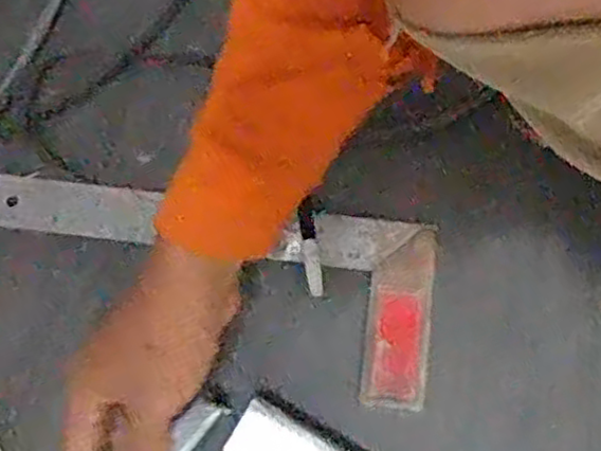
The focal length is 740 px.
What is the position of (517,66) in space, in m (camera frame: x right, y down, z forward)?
(0.057, -0.042, 0.194)

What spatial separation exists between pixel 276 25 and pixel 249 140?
55 millimetres

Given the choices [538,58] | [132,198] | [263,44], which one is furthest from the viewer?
[132,198]

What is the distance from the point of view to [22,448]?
473mm

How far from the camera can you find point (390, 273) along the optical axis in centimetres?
49.4

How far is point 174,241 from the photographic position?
37.0cm

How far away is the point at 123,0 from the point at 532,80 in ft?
1.456

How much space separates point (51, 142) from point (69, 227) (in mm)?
65

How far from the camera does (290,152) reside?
1.202 feet

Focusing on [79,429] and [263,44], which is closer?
[263,44]

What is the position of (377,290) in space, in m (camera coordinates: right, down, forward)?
(0.051, 0.043, 0.491)

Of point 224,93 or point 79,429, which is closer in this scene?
point 224,93

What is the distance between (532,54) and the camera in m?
0.187

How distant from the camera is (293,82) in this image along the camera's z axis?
34.3 cm

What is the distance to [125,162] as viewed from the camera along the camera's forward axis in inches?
21.07

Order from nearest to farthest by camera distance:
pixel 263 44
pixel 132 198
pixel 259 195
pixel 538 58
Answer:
1. pixel 538 58
2. pixel 263 44
3. pixel 259 195
4. pixel 132 198

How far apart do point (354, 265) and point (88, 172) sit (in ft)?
0.650

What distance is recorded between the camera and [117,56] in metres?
0.554

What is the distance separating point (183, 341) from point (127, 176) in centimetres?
18.6

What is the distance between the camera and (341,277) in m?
0.497

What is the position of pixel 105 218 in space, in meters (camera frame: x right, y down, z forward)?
(-0.132, -0.005, 0.511)

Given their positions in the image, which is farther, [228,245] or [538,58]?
[228,245]

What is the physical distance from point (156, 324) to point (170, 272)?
2.7 centimetres
